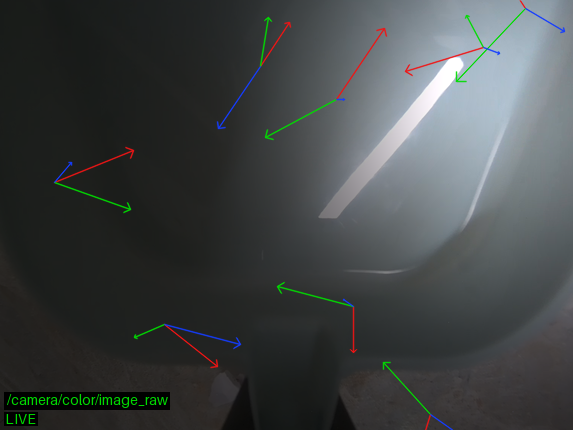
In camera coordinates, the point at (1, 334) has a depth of 276 millimeters.
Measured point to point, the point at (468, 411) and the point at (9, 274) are 402 millimeters apart.
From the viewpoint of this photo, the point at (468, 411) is 159 millimeters away.
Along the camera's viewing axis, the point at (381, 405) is 174 millimeters out.
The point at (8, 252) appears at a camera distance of 214 millimeters.
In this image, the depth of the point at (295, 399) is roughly 75 millimeters.
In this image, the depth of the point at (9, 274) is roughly 240 millimeters.
